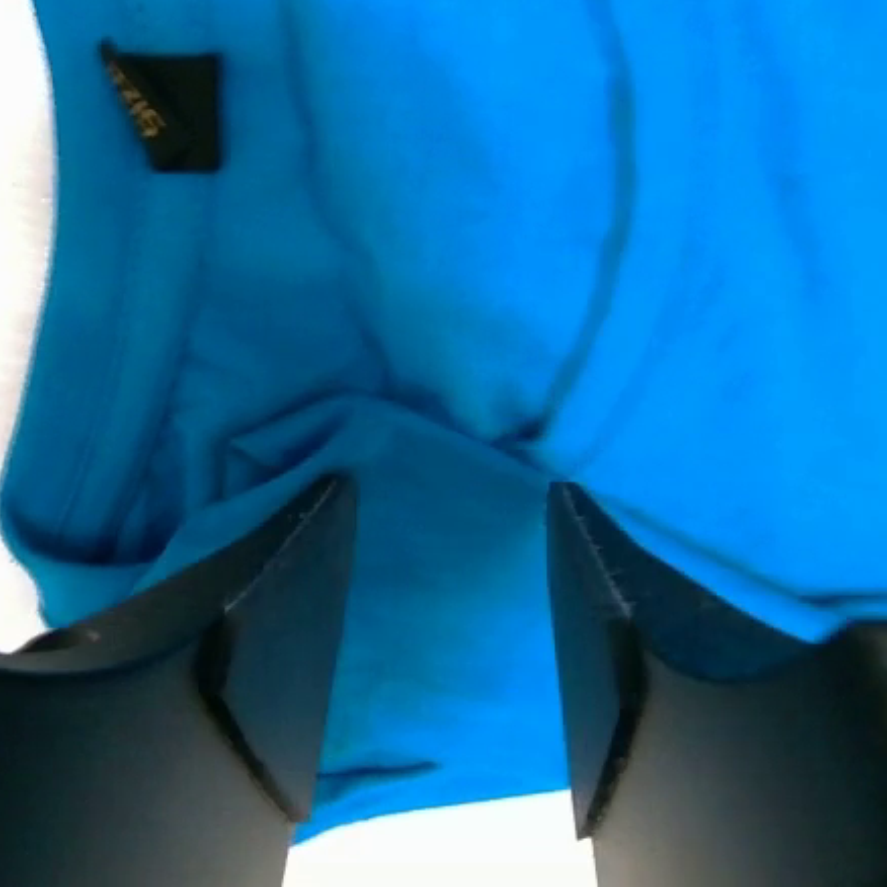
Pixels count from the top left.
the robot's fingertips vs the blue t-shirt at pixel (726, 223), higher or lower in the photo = lower
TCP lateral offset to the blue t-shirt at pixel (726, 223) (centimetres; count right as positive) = 5
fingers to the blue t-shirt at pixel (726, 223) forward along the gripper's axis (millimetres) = 42
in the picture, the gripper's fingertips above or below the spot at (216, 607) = above
